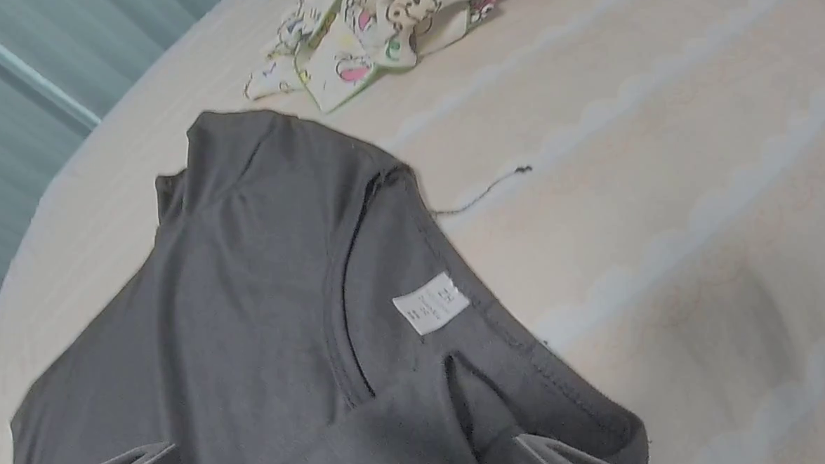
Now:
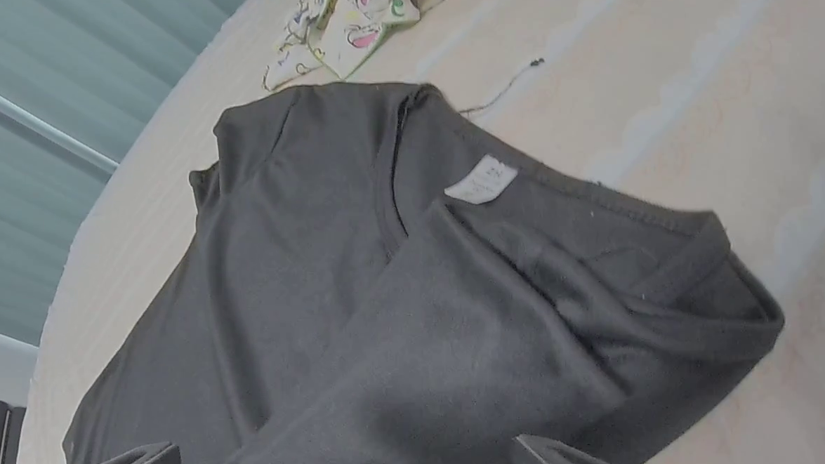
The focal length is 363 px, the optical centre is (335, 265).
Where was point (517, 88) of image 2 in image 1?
[494, 195]
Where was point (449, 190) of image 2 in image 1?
[397, 300]
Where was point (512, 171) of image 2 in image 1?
[464, 300]
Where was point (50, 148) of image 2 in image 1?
[32, 94]
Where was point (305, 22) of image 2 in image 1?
[297, 34]
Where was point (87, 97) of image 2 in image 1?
[76, 46]
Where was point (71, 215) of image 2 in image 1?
[45, 165]
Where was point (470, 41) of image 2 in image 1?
[461, 114]
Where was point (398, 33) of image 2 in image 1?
[389, 76]
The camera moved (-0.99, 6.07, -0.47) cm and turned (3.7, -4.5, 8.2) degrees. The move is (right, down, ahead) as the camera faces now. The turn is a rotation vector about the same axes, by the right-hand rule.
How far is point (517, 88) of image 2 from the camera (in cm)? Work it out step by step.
In image 1: (494, 195)
Lens distortion: too large to triangulate
Estimated depth ≈ 17.6 cm
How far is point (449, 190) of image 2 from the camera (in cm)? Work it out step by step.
In image 1: (397, 300)
Lens distortion: small
Corrected for the turn = (397, 300) rotated by (-3.7, 4.5, -8.2) degrees = (434, 313)
Disparity in y = 313 - 190 = 123 px
Pixels from centre = 313 - 265 = 48 px
Depth = (focal length * move down - pixels from centre * move ahead) / disparity = (363 * 6.07 - 48 * (-0.47)) / 123 = (2203.41 - (-22.56)) / 123 = 2225.97 / 123 = 18.1 cm
